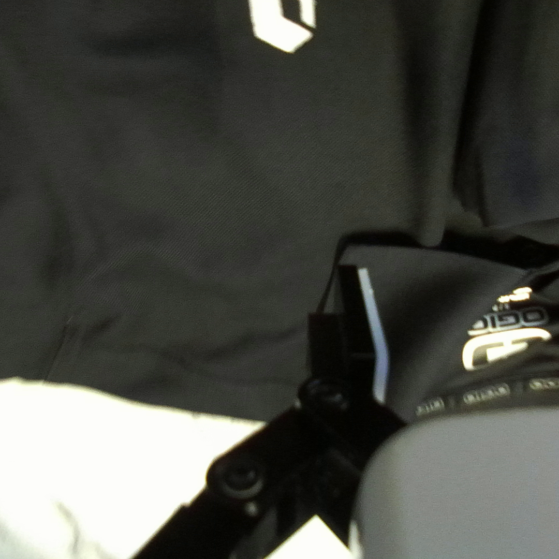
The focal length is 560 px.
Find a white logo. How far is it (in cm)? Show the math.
Position in the image: (280, 31)
Endpoints: (252, 26), (314, 26)
Span in the image = 314 - 252 = 62 px
Physical span ≈ 2.0 cm
Depth = focal length × physical span / span in the image = 560 × 2.0 / 62 = 18.1 cm
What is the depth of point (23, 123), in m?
0.196
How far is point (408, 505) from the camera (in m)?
0.067
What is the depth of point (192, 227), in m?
0.220
